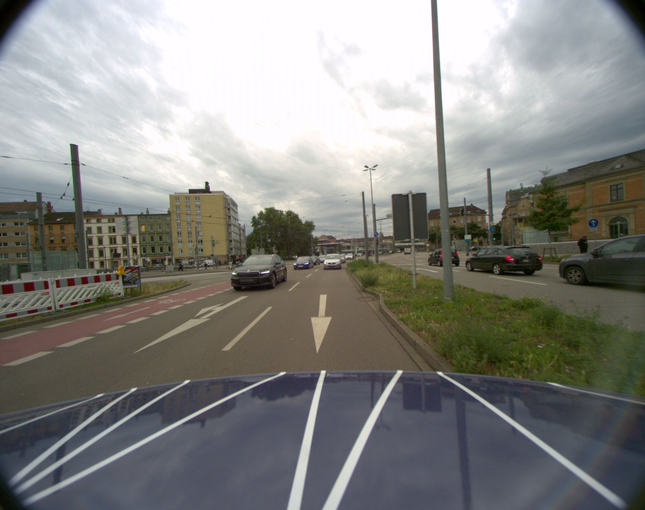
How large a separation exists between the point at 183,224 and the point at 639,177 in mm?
95344

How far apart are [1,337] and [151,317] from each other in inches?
114

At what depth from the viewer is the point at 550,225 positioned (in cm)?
1795

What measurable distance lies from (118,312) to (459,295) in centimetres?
1101

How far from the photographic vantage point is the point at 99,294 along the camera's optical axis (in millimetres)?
9131

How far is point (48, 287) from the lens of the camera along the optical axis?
6.74 m

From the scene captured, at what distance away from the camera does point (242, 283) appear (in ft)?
31.7

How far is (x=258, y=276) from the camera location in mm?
9527

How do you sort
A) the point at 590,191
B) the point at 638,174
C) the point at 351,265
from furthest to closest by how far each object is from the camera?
the point at 590,191
the point at 638,174
the point at 351,265

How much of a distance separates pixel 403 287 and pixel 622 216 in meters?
47.1

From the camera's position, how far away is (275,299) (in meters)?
8.44

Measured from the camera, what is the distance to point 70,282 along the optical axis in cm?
816

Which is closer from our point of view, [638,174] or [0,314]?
[0,314]

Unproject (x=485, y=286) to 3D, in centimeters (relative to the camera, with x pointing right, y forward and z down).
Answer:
(667, 933, 116)

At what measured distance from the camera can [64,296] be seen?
802 cm

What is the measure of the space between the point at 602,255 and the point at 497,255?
477cm

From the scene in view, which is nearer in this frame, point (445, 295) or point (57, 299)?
point (445, 295)

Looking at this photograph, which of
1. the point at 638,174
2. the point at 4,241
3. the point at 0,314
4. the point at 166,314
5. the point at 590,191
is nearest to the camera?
the point at 166,314

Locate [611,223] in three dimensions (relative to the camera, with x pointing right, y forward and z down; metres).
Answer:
(47.83, 37.70, -5.60)

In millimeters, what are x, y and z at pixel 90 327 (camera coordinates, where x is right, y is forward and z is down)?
(-5989, 5809, 1788)

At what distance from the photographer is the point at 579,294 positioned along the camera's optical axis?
7106 mm

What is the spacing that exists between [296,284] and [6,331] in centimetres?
948

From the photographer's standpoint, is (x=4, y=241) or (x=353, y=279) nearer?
(x=353, y=279)
